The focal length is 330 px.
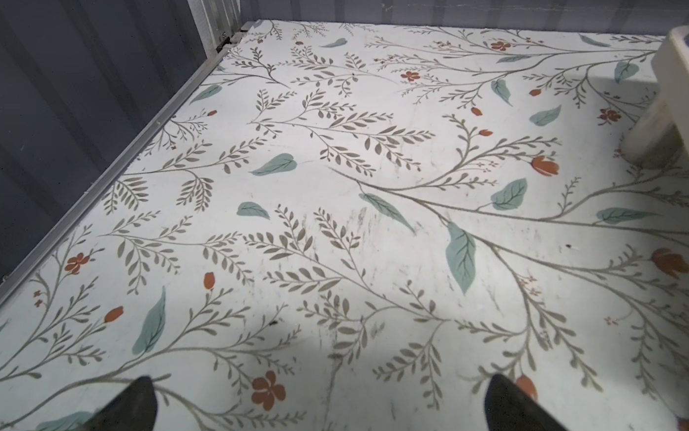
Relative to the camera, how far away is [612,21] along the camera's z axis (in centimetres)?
34.3

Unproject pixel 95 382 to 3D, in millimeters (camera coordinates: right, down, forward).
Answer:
(-116, 72, 147)

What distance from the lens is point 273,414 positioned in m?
0.140

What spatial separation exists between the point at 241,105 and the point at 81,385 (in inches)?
8.15

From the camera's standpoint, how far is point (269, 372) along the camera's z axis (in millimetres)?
149

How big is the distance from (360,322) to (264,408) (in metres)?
0.054

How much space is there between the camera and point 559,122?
0.797 ft

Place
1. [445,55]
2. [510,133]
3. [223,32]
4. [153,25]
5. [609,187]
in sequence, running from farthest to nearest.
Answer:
[223,32]
[153,25]
[445,55]
[510,133]
[609,187]

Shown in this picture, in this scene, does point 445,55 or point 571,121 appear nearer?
point 571,121

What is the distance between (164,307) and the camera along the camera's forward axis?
169 millimetres

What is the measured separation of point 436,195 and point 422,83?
11.6 cm

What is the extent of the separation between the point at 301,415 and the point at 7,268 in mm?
263

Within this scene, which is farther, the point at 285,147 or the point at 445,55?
the point at 445,55

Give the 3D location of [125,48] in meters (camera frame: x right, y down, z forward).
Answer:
(-0.215, -0.153, 0.304)

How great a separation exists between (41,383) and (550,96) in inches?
14.04

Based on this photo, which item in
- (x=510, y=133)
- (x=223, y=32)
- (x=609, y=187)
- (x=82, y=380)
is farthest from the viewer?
(x=223, y=32)

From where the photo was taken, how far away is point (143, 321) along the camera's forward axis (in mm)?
164

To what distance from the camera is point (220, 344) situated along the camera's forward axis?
157 mm

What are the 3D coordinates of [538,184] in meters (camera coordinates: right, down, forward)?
(0.116, -0.018, 0.210)

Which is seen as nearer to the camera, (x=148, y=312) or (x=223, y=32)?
(x=148, y=312)

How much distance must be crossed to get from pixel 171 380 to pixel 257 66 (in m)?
0.261

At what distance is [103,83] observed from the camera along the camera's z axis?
11.33 inches

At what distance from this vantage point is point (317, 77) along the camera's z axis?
29.3 cm
